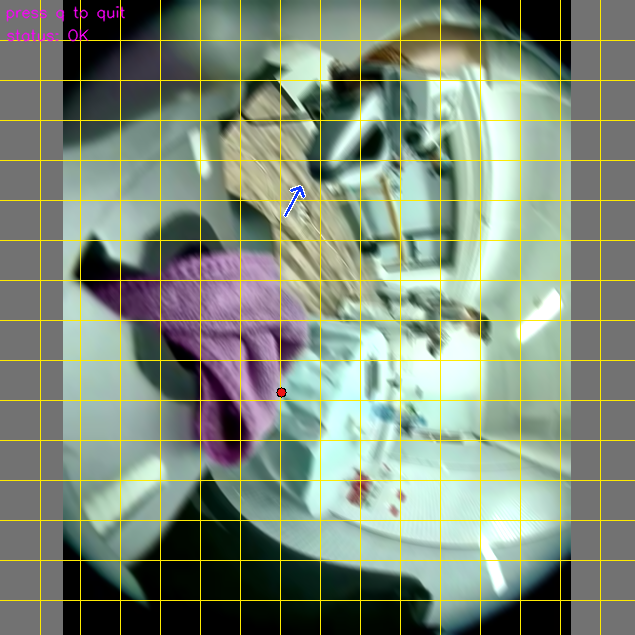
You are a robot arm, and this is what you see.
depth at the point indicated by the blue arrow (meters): 1.30
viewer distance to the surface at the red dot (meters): 0.32
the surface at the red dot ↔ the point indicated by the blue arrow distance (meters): 1.82
